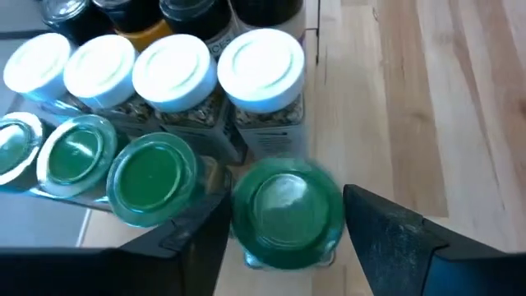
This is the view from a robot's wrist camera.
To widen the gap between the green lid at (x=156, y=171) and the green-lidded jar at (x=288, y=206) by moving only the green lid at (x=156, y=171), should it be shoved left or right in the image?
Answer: left
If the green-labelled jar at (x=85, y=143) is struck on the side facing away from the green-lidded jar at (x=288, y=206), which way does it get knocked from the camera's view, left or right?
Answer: right
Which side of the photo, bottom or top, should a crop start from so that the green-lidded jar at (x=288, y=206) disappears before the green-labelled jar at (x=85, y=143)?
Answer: bottom
